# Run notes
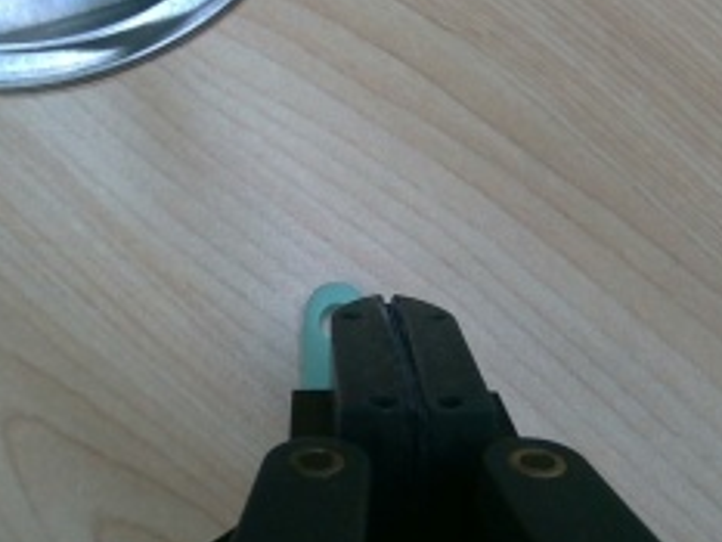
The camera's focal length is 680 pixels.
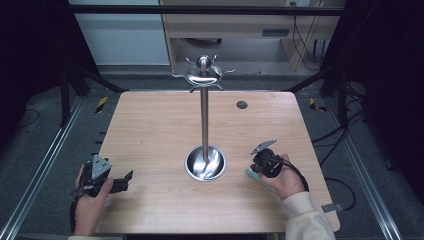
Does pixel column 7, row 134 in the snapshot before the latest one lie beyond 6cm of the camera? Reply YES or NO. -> YES.
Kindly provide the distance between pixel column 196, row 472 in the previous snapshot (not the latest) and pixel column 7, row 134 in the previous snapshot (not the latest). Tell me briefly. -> Best guess: 8.5cm.
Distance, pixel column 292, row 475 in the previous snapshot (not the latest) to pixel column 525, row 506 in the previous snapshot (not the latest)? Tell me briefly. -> Approximately 2.3cm.
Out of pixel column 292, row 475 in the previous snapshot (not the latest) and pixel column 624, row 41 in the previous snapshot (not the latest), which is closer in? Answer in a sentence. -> Pixel column 292, row 475 in the previous snapshot (not the latest) is in front.
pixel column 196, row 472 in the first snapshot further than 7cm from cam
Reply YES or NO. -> YES.
